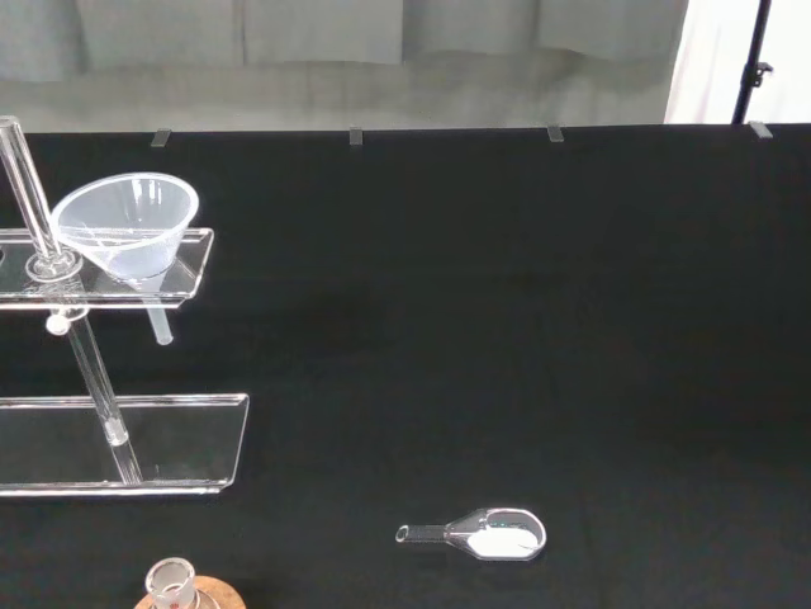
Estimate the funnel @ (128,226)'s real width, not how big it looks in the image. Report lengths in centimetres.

7.7 centimetres or so.

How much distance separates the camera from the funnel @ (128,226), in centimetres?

Approximately 51.6 centimetres.

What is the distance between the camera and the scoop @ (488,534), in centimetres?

Close to 56.0 centimetres.

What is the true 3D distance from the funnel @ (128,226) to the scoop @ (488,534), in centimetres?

Best guess: 32.9 centimetres.

